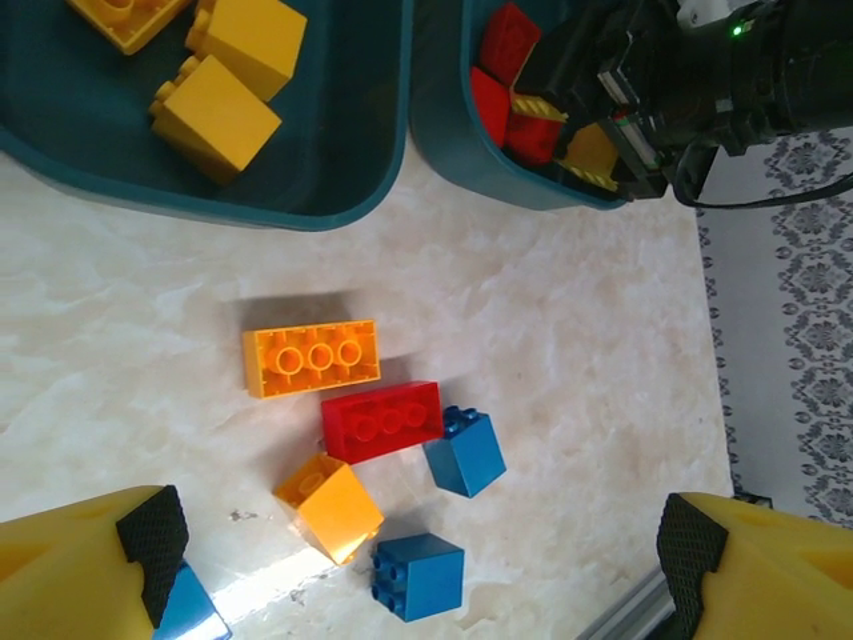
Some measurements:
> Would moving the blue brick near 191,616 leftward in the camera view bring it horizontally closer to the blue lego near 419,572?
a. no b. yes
a
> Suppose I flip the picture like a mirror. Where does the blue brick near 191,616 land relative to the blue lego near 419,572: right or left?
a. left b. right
b
